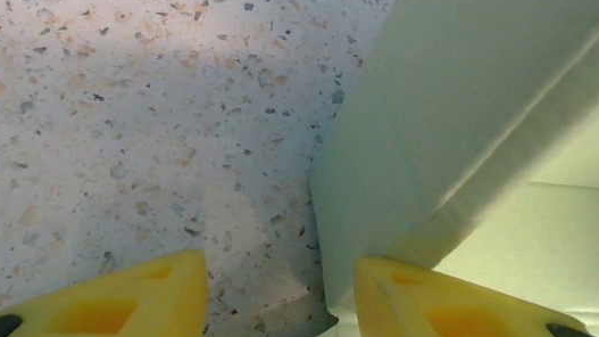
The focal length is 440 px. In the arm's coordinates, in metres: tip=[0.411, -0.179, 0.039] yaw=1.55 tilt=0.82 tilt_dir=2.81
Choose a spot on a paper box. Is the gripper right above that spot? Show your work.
Paper box: at (505, 44)
Spot straight below the gripper: (252, 269)
Error right in the picture ≈ 0.016 m
Error up in the picture ≈ 0.032 m
Picture right, in the arm's axes = (cos(yaw), sin(yaw)) = (cos(1.55), sin(1.55)) = (0.021, 1.000)
Picture up, in the arm's axes = (-sin(yaw), cos(yaw)) = (-1.000, 0.021)
Move = error right × picture right + error up × picture up = 0.016 × (0.021, 1.000) + 0.032 × (-1.000, 0.021) = (-0.032, 0.017) m
Goal = tip + move = (0.411, -0.179) + (-0.032, 0.017) = (0.379, -0.162) m
Distance to move = √((-0.032)² + 0.017²) = 0.036 m
Lined up (within 0.02 m)? 0.036 ≥ 0.02, so no
